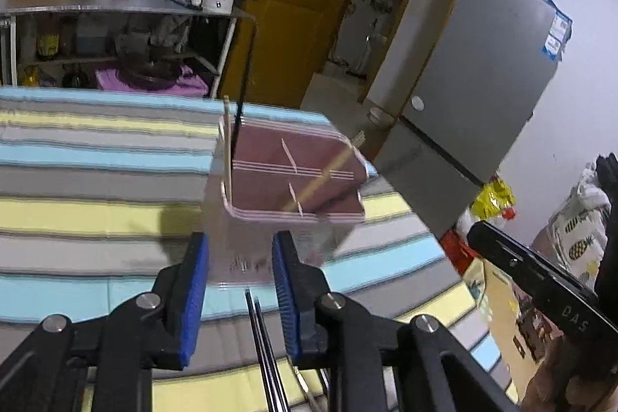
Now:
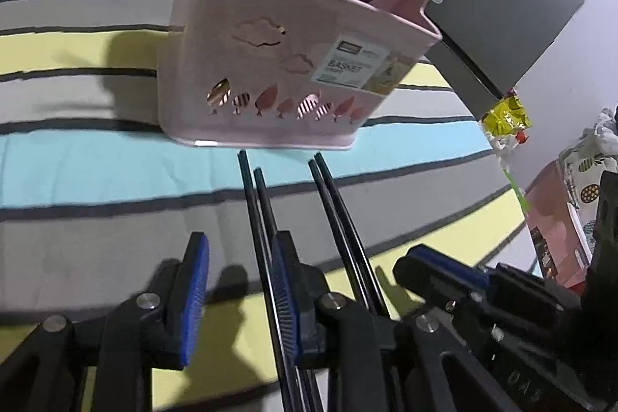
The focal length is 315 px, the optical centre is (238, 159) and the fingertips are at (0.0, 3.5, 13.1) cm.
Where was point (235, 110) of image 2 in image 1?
[243, 270]
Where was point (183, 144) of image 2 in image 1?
[213, 286]
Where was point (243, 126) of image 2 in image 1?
[248, 276]
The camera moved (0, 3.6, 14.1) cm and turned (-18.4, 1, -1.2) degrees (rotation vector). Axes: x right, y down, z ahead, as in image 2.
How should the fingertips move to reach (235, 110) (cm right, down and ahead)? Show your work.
In image 1: (243, 270)
Lens distortion: too large to triangulate
Estimated depth ≈ 17.3 cm
Right of the camera = (x − centre x) × depth / focal length = (235 − 238) × 17.3 / 315 = -0.2 cm
Down from the camera = (y − centre y) × depth / focal length = (110 − 159) × 17.3 / 315 = -2.7 cm
From the fingertips = (right, down, depth) − fingertips = (-0.2, -2.7, 17.3) − (0.0, 3.5, 13.1) = (-0.2, -6.2, 4.2) cm
Between the fingers? no
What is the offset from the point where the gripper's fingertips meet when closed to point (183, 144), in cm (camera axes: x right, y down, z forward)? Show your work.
In image 1: (213, 286)
Lens distortion: too large to triangulate
Estimated depth ≈ 18.0 cm
Right of the camera = (x − centre x) × depth / focal length = (183 − 238) × 18.0 / 315 = -3.1 cm
Down from the camera = (y − centre y) × depth / focal length = (144 − 159) × 18.0 / 315 = -0.9 cm
From the fingertips = (right, down, depth) − fingertips = (-3.1, -0.9, 18.0) − (0.0, 3.5, 13.1) = (-3.1, -4.4, 4.9) cm
Between the fingers? no
